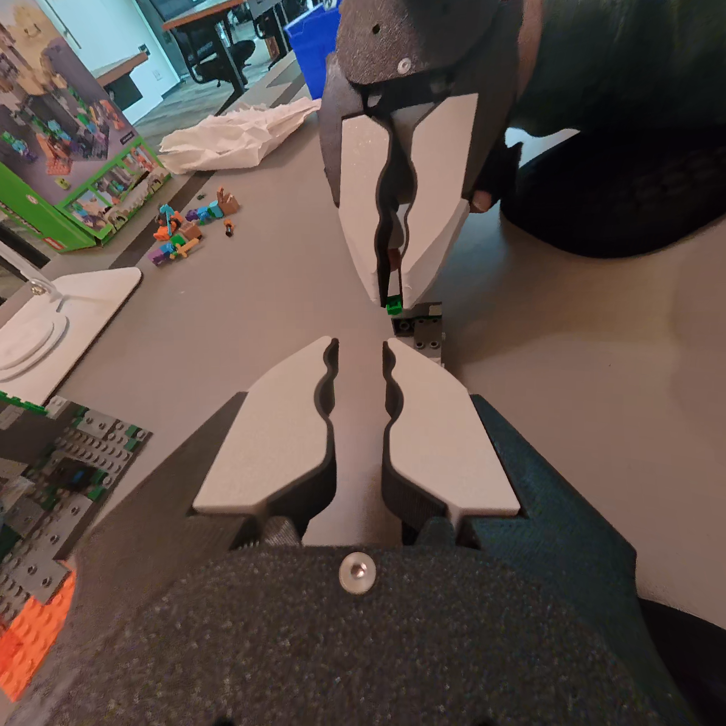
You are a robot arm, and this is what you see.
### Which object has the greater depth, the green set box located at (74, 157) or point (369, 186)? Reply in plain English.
The green set box located at (74, 157), I'd say.

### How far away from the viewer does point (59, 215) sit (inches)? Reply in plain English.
15.0 inches.

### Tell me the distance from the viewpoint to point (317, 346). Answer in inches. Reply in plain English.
It's roughly 4.6 inches from the lens.

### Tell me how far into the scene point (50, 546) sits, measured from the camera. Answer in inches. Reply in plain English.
I'd estimate 7.1 inches.

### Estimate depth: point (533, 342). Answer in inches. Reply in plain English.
Estimated at 7.2 inches.

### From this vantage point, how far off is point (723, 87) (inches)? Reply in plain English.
It's roughly 7.6 inches from the lens.

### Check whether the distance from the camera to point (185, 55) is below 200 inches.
yes

